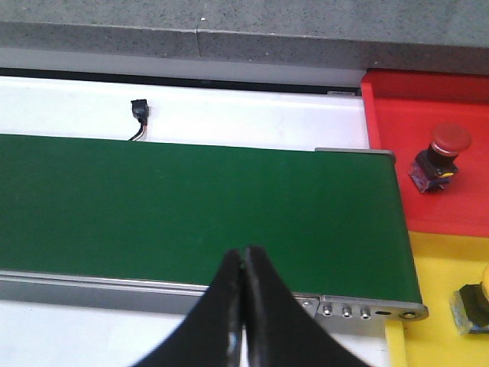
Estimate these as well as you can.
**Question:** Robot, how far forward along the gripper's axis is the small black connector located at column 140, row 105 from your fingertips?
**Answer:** Around 411 mm to go.

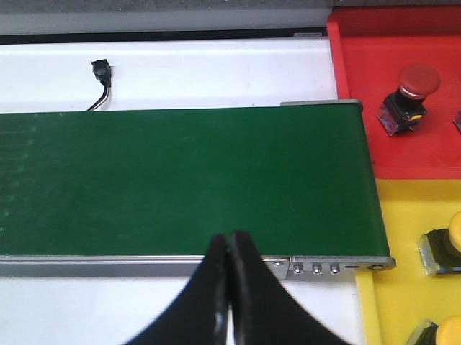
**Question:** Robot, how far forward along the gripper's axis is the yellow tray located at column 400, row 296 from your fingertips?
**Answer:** Around 159 mm to go.

